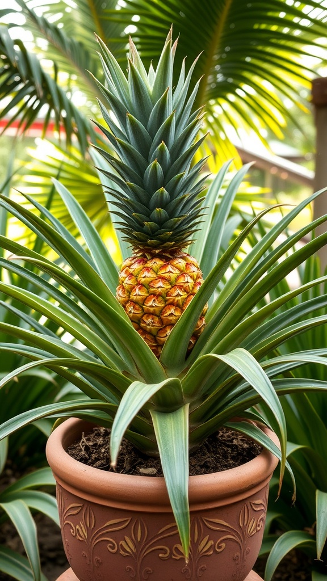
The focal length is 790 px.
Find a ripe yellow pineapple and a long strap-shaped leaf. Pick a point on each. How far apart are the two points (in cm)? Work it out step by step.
Ripe yellow pineapple: pixel (154, 189), depth ≈ 99.5 cm
Long strap-shaped leaf: pixel (197, 306), depth ≈ 91.7 cm
Gap in the image plane ≈ 15.5 cm
Depth gap = 99.5 - 91.7 = 7.8 cm
Distance = √(gap in the image plane² + depth gap²) = √(15.5² + 7.8²) = 17.4 cm
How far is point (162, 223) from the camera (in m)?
1.008
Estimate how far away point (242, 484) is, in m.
0.913
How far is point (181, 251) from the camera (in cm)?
107.2
